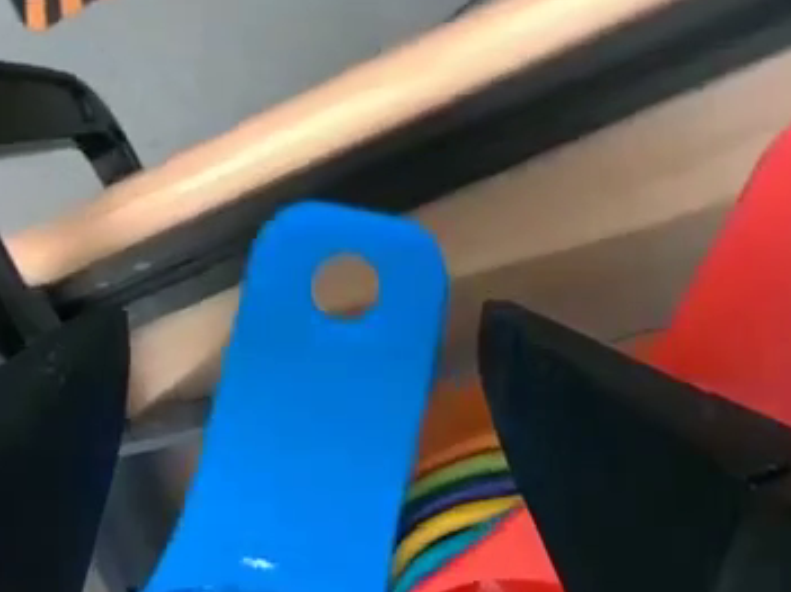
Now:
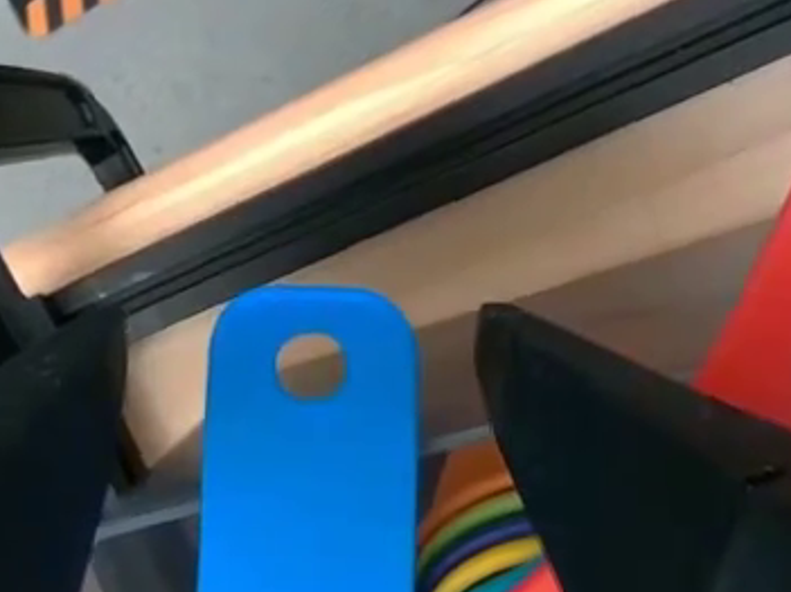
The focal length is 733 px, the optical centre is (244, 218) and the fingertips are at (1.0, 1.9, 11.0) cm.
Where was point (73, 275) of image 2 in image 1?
[75, 266]
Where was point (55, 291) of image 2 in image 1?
[57, 282]
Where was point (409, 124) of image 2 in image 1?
[401, 127]
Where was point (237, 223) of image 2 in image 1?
[236, 216]
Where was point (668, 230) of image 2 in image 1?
[636, 220]
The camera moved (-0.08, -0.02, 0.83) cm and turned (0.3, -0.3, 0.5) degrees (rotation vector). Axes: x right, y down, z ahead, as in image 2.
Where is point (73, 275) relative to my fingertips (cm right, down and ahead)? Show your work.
Match in image 1: (75, 266)
Lens distortion: small
With the camera's turn undone = (75, 266) rotated by (-0.3, 0.3, -0.5) degrees = (79, 271)
Parallax in x = 79 - 73 = 6 px, too small to triangulate
Depth by eye ~ 19.1 cm
Right of the camera = (x - centre x) * depth / focal length = (73 - 244) * 19.1 / 733 = -4.5 cm
Down from the camera = (y - centre y) * depth / focal length = (275 - 218) * 19.1 / 733 = 1.5 cm
Offset = (right, down, depth) - fingertips = (-4.5, 1.5, 19.1) - (1.0, 1.9, 11.0) = (-5.5, -0.4, 8.1) cm
Would the fingertips close on that exact spot? no
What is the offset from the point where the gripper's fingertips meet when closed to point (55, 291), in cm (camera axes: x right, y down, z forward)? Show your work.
Match in image 1: (57, 282)
Lens distortion: small
With the camera's turn undone = (57, 282) rotated by (-0.3, 0.3, -0.5) degrees = (62, 287)
Parallax in x = 62 - 55 = 7 px, too small to triangulate
Depth by eye ~ 18.5 cm
Right of the camera = (x - centre x) * depth / focal length = (55 - 244) * 18.5 / 733 = -4.8 cm
Down from the camera = (y - centre y) * depth / focal length = (291 - 218) * 18.5 / 733 = 1.8 cm
Offset = (right, down, depth) - fingertips = (-4.8, 1.8, 18.5) - (1.0, 1.9, 11.0) = (-5.8, -0.1, 7.5) cm
Would the fingertips close on that exact spot? no
